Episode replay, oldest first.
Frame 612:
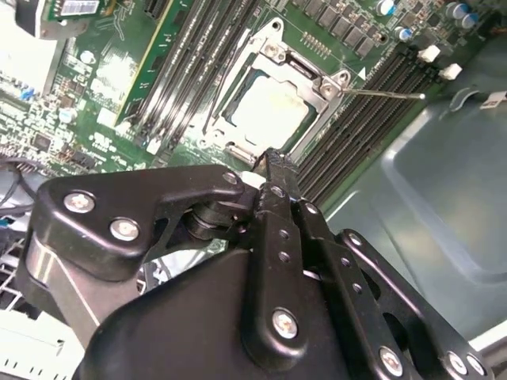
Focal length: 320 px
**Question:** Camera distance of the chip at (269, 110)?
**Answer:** That's 21.6 centimeters.

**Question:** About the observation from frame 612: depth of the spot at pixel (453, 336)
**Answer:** 8.8 centimeters or so.

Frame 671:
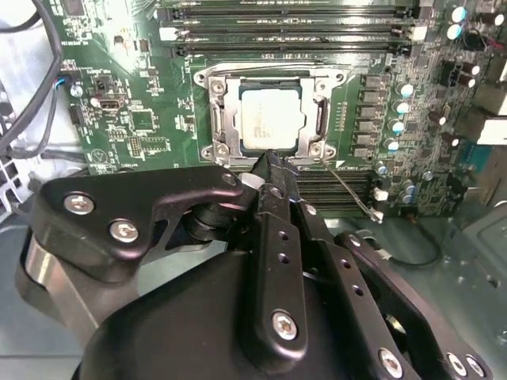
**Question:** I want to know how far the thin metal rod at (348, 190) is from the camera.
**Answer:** Roughly 25.3 centimeters.

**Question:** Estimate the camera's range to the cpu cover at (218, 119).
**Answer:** Close to 22.1 centimeters.

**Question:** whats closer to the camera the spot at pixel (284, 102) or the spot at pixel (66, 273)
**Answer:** Should be the spot at pixel (66, 273).

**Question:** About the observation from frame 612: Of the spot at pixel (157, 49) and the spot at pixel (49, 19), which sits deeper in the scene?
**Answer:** That's the spot at pixel (157, 49).

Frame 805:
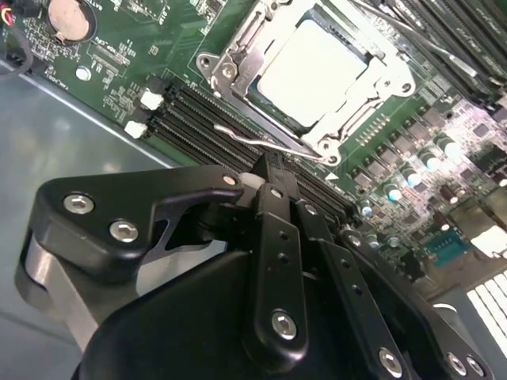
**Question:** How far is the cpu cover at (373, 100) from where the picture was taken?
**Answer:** Its depth is about 16.9 centimeters.

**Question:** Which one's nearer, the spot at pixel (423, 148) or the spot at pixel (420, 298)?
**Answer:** Going with the spot at pixel (420, 298).

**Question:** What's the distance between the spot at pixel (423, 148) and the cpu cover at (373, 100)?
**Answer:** I'd say 4.8 centimeters.

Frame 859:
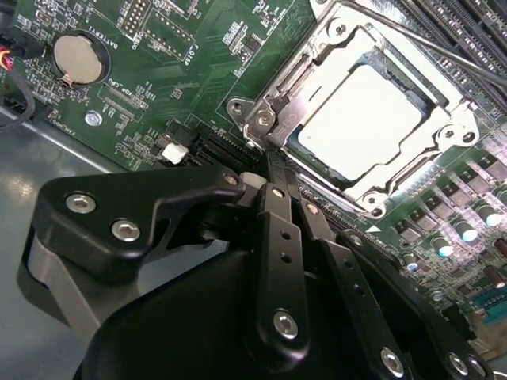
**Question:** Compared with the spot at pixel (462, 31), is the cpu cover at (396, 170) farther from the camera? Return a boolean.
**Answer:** true

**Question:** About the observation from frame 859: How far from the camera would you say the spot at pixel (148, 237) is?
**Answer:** Its depth is about 7.3 centimeters.

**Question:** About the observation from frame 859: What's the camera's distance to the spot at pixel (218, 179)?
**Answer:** Close to 10.9 centimeters.

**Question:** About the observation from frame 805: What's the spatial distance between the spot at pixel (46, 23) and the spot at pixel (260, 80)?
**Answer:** Close to 11.6 centimeters.

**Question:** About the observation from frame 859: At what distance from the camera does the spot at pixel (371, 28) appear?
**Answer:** 12.1 centimeters from the camera.

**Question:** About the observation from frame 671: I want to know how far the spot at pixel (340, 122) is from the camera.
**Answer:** Its depth is about 22.9 centimeters.

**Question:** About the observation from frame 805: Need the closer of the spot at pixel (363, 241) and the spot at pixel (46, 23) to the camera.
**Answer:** The spot at pixel (363, 241), I think.

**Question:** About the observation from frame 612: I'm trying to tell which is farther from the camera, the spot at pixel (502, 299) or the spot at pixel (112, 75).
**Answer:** My answer is the spot at pixel (112, 75).

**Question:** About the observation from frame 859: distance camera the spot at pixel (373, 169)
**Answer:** Close to 15.0 centimeters.

